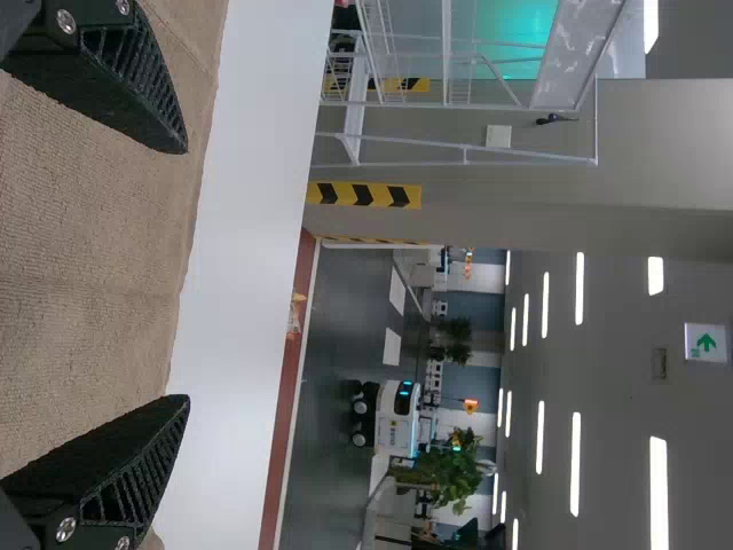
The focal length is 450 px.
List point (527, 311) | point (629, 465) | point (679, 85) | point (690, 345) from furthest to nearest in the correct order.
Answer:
point (527, 311) > point (629, 465) > point (690, 345) > point (679, 85)

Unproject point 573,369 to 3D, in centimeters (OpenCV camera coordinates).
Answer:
(281.8, 136.5, 628.5)

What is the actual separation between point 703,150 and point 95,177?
251.3cm

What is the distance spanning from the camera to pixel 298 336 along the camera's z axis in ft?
9.966

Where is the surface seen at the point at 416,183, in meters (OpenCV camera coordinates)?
(0.227, -0.451, 2.300)

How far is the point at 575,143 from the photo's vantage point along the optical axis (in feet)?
7.130

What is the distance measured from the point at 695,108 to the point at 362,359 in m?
3.954

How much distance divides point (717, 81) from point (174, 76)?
2622mm

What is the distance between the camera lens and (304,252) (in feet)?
9.906

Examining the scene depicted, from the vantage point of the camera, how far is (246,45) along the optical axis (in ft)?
1.436

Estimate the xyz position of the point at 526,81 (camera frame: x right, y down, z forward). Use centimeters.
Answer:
(79.3, -98.0, 230.3)

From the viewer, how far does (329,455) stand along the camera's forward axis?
402.8 cm

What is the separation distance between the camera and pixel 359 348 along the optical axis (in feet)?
16.324

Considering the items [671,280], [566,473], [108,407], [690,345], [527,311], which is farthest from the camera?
[527,311]

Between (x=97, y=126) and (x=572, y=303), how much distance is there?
23.301 ft

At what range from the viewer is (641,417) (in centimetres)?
397.6

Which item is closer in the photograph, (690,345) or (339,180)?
(339,180)

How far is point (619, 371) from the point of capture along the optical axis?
459.3cm

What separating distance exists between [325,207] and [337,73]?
2.343 feet

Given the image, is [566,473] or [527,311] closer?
[566,473]

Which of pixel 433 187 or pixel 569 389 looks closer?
pixel 433 187

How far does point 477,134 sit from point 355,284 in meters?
2.528

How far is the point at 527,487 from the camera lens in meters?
8.492
